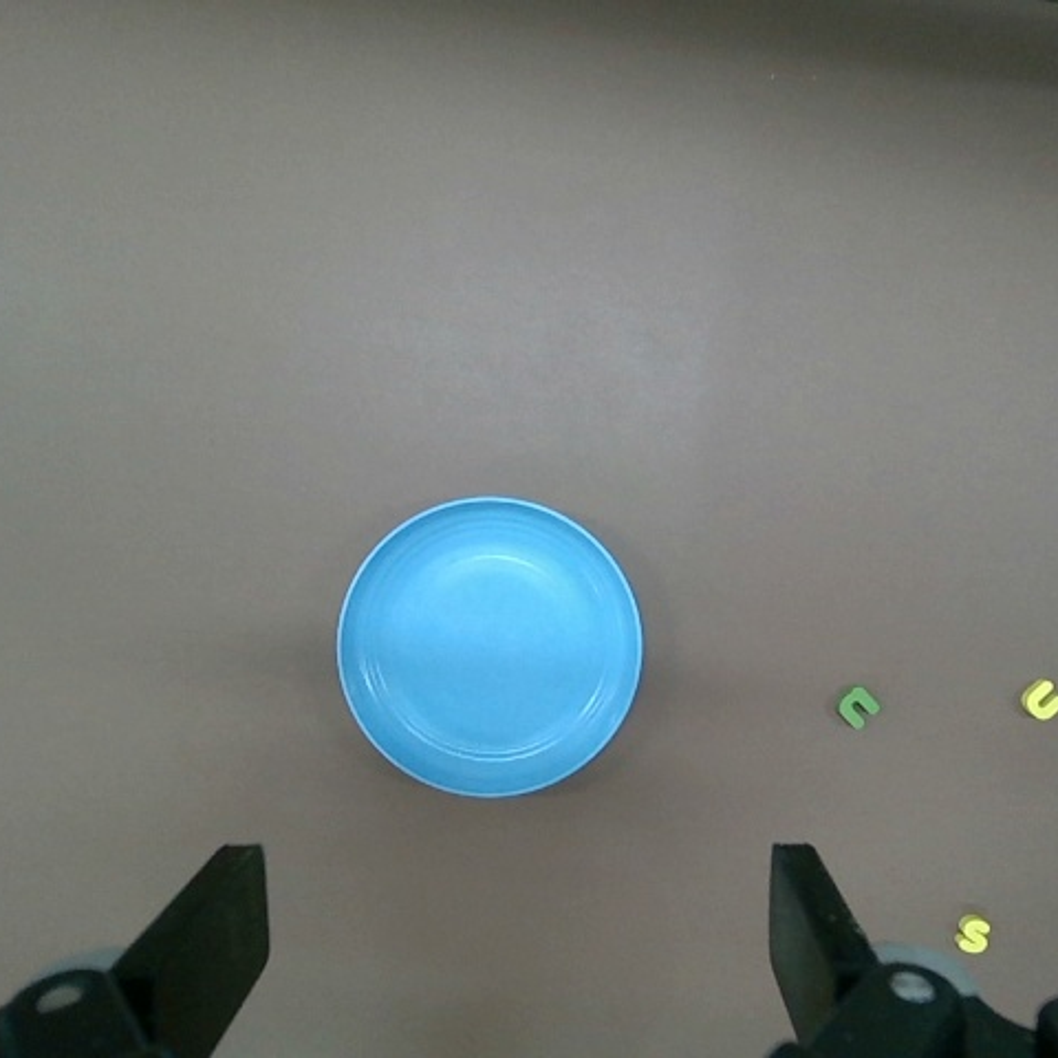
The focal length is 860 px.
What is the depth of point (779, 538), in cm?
58.3
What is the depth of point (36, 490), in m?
0.559
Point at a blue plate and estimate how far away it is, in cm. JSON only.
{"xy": [488, 627], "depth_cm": 57.5}
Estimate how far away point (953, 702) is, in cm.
59.7
